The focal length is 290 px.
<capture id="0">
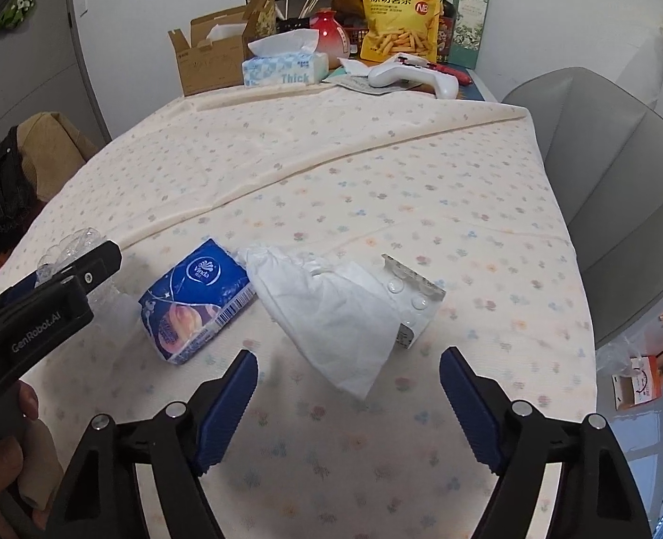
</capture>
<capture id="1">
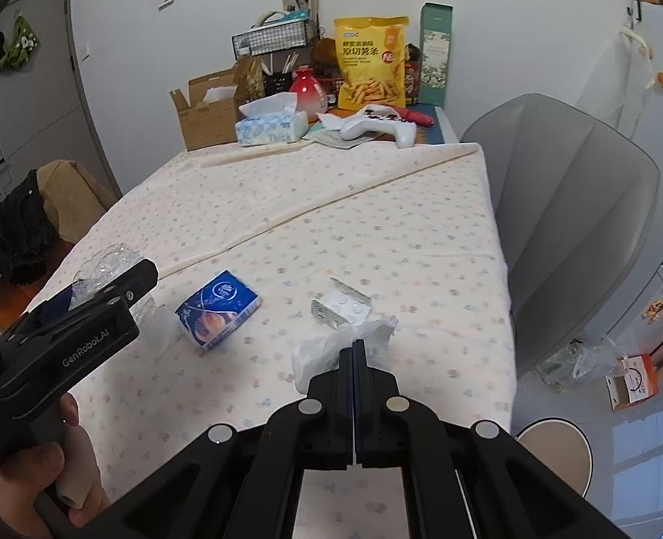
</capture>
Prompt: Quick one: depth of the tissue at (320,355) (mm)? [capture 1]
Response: 125

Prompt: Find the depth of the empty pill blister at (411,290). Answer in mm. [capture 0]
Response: 165

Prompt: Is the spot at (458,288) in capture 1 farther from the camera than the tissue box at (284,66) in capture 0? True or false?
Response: false

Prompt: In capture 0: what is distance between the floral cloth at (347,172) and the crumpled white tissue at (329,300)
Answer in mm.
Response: 165

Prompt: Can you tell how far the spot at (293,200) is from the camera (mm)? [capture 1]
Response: 388

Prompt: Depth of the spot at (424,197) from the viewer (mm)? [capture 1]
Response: 388

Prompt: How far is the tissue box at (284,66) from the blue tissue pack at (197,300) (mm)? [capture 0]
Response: 431

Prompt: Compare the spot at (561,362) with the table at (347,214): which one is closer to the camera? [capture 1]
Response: table at (347,214)

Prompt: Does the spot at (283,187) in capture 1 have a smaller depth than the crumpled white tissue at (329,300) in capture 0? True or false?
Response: false

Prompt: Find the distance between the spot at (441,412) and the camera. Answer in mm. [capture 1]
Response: 190

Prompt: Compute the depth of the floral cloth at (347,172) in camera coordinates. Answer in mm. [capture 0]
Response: 259

